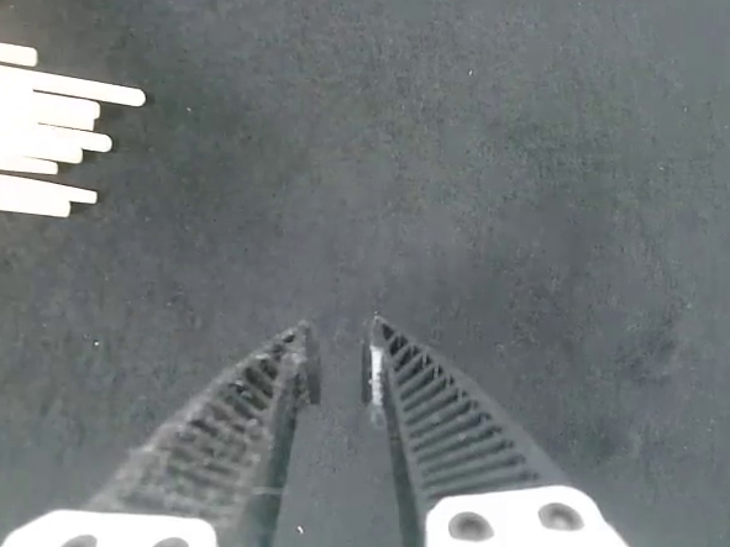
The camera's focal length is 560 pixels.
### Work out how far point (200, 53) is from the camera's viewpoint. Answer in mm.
Approx. 205 millimetres

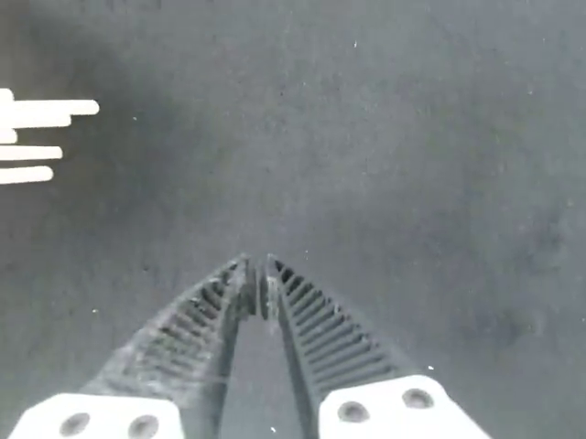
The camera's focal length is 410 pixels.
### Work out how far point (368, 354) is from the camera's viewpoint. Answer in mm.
Approx. 90 millimetres

